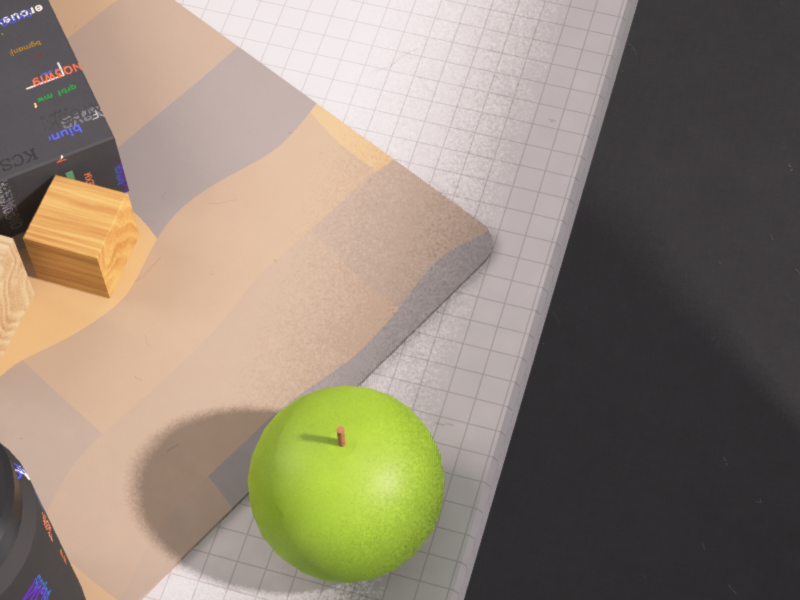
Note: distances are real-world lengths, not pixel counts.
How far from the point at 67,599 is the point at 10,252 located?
140 mm

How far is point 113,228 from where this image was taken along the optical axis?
0.647 metres

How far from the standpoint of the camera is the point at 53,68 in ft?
2.212

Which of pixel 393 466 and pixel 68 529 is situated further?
pixel 68 529

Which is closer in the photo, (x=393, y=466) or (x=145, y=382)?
(x=393, y=466)

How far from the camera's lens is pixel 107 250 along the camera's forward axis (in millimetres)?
647

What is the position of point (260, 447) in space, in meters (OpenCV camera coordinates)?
(-0.046, 0.049, 0.581)

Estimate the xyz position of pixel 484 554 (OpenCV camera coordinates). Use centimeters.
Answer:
(6.4, 19.2, 132.2)

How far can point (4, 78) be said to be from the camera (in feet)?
2.205

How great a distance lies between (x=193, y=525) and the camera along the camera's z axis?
2.020ft

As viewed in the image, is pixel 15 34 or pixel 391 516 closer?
pixel 391 516

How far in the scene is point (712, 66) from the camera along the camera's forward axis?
1.553 m

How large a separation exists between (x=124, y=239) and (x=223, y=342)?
0.181ft

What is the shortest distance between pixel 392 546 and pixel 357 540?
0.013 metres

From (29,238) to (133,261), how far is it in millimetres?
45

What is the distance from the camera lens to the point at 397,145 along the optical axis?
0.700 m

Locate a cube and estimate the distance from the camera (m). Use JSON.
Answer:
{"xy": [82, 236], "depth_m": 0.643}

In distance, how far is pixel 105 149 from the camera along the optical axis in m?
0.661
